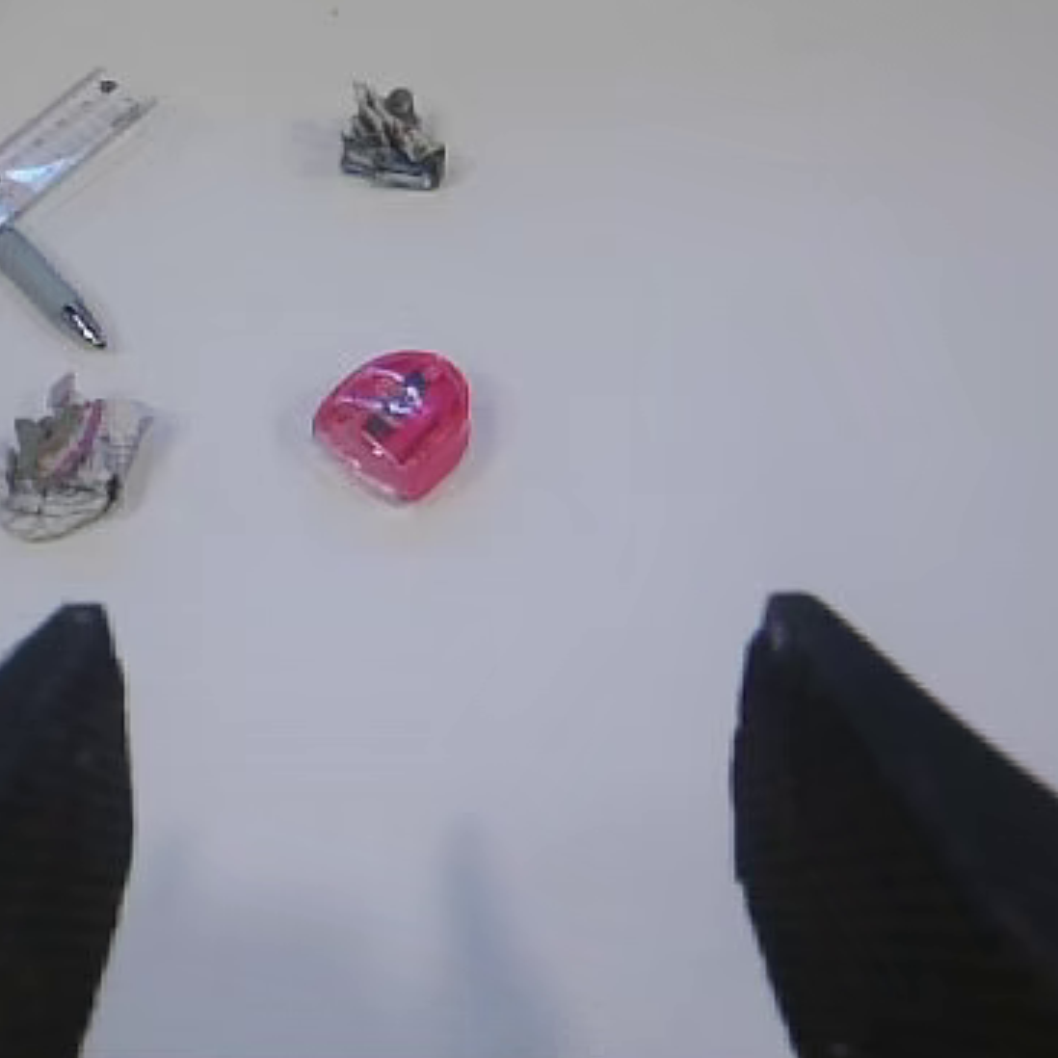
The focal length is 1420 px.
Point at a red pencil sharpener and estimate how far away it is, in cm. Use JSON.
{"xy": [394, 423], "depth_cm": 38.1}
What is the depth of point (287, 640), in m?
0.36
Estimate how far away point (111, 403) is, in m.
0.39
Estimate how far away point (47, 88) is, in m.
0.49
